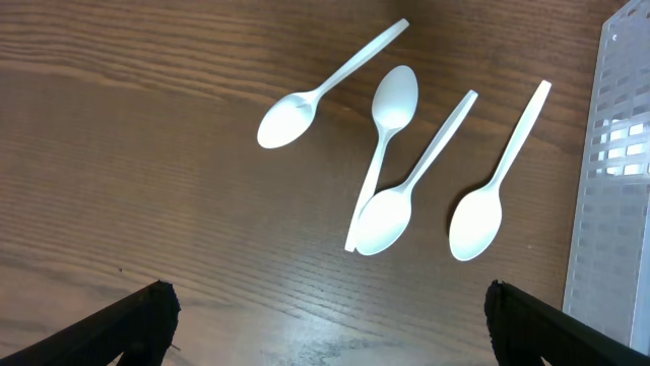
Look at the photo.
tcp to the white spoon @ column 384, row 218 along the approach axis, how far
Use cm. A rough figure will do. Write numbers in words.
Seventeen centimetres.
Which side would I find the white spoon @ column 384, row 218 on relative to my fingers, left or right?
Right.
